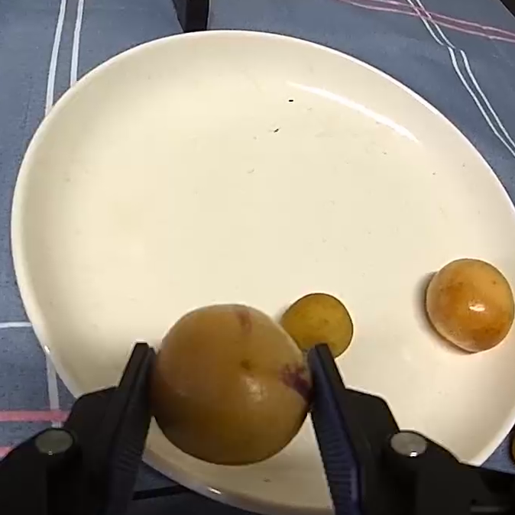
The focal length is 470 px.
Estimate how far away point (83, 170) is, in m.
0.203
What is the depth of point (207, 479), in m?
0.130
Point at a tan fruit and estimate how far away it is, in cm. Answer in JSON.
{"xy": [231, 378], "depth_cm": 9.9}
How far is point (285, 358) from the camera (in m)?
0.106
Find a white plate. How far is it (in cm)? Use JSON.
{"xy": [205, 168], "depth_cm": 23.4}
